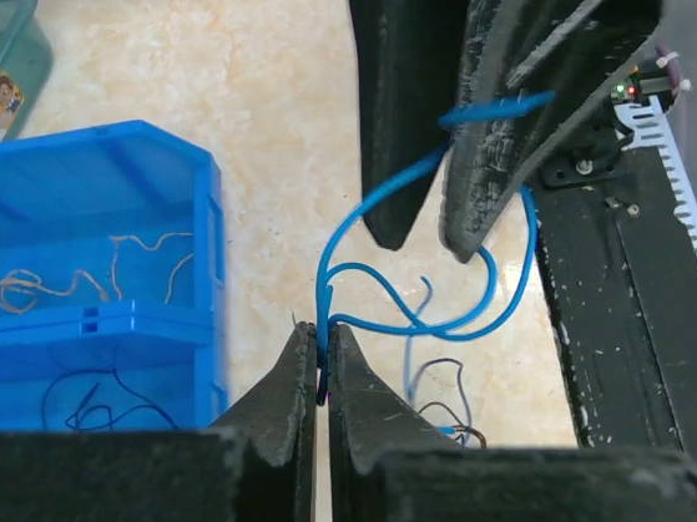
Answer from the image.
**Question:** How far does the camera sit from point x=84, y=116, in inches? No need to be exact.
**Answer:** 21 inches

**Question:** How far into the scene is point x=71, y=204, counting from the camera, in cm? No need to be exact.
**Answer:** 47 centimeters

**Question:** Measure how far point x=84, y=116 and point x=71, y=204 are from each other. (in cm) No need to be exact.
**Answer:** 12 centimeters

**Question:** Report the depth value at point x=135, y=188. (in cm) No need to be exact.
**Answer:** 46 centimeters

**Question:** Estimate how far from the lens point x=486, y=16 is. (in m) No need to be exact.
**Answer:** 0.10 meters

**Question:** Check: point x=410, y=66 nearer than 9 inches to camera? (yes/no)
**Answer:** yes

